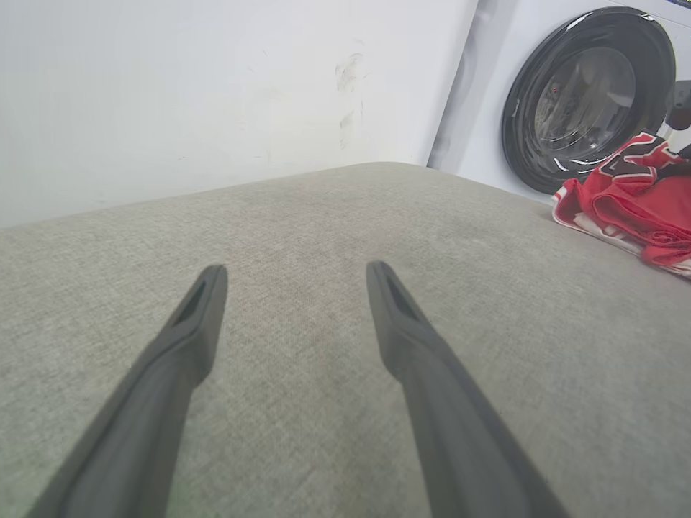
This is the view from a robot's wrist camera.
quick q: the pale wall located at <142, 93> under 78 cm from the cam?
yes
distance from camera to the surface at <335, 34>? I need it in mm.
583 mm
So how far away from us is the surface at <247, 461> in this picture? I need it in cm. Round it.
10 cm
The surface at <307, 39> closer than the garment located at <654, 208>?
no
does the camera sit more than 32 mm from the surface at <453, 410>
yes
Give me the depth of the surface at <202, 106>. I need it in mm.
442 mm
